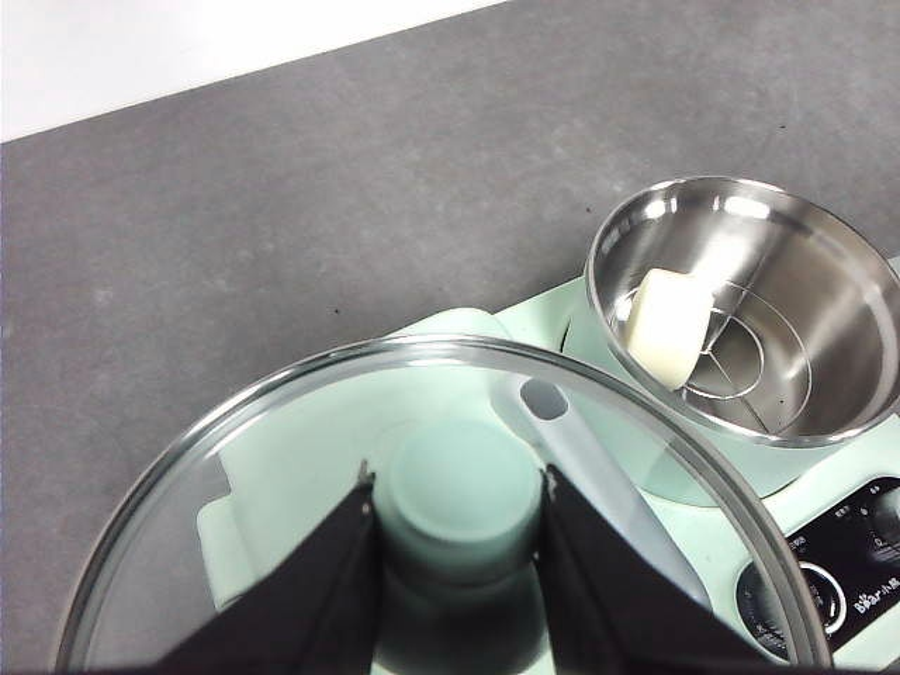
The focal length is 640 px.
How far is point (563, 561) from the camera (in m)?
0.09
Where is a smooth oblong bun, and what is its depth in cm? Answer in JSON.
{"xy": [667, 326], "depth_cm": 32.5}
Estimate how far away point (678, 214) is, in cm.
34.9
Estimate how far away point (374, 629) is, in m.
0.10
